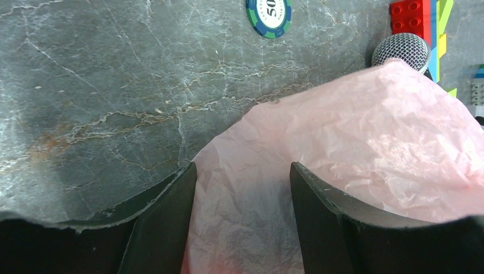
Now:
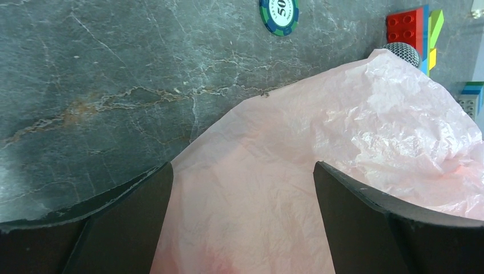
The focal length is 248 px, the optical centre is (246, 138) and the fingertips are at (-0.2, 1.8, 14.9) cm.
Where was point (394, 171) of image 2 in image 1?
[415, 179]
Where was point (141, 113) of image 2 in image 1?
[120, 140]
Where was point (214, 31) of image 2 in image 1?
[197, 41]
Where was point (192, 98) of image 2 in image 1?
[176, 117]
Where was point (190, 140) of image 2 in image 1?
[179, 162]
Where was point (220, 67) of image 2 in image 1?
[206, 79]
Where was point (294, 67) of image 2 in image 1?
[289, 71]
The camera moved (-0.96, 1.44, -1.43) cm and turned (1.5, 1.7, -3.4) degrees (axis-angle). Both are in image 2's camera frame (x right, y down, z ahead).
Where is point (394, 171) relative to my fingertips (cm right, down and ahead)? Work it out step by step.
Match in image 1: (415, 179)
Lens distortion: small
Corrected for the turn = (415, 179) rotated by (-1.5, -1.7, 3.4) degrees = (402, 194)
Shift in y = 194 − 171 = 23 px
Pixels from centre = 194 − 138 = 56 px
Depth = (focal length × move down − pixels from centre × move ahead) / shift = (248 × 1.44 − 56 × (-1.43)) / 23 = (357.12 − (-80.08)) / 23 = 437.2 / 23 = 19.0 cm
Right of the camera ≈ 11.5 cm
Down from the camera ≈ 2.6 cm
Offset = (right, down, depth) − fingertips = (11.5, 2.6, 19.0) − (-0.2, 1.8, 14.9) = (11.7, 0.8, 4.1) cm
Between the fingers? no
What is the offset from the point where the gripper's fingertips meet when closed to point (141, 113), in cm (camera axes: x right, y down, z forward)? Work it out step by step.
Match in image 1: (120, 140)
Lens distortion: small
Corrected for the turn = (120, 140) rotated by (-1.5, -1.7, 3.4) degrees = (110, 139)
Shift in x = 110 − 141 = -31 px
Pixels from centre = 110 − 246 = -136 px
Depth = (focal length × move right − pixels from centre × move ahead) / shift = (248 × (-0.96) − (-136) × (-1.43)) / (-31) = (-238.08 − 194.48) / (-31) = -432.56 / (-31) = 14.0 cm
Right of the camera = (x − centre x) × depth / focal length = (141 − 246) × 14.0 / 248 = -5.9 cm
Down from the camera = (y − centre y) × depth / focal length = (113 − 138) × 14.0 / 248 = -1.4 cm
Offset = (right, down, depth) − fingertips = (-5.9, -1.4, 14.0) − (-0.2, 1.8, 14.9) = (-5.7, -3.2, -0.9) cm
Between the fingers? no
